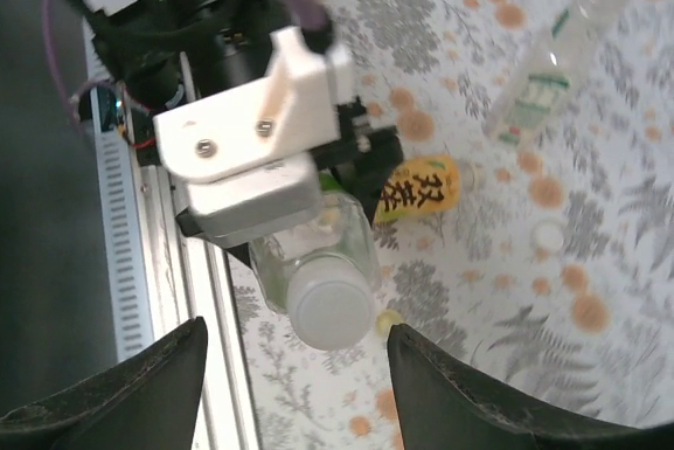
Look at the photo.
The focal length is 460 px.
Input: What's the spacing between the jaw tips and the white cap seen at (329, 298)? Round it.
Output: around 2 centimetres
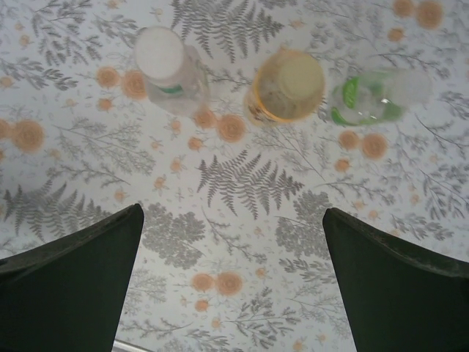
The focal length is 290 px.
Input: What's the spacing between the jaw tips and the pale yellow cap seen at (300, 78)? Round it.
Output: around 12 centimetres
